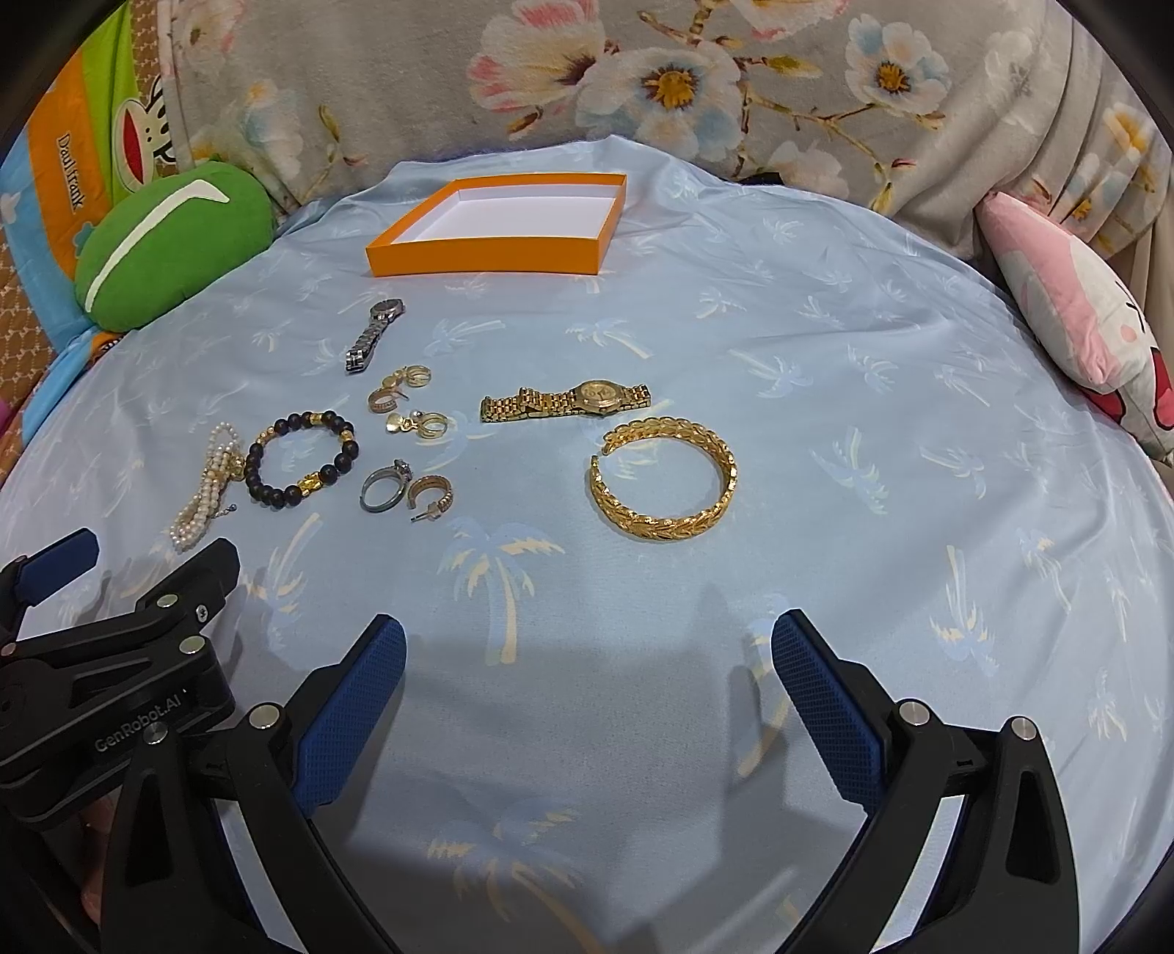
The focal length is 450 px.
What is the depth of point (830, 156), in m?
0.43
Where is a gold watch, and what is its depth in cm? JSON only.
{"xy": [601, 398], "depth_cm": 20.2}
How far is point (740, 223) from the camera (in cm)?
40.4
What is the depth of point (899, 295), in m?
0.34
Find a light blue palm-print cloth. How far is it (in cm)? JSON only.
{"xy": [593, 763], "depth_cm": 10.7}
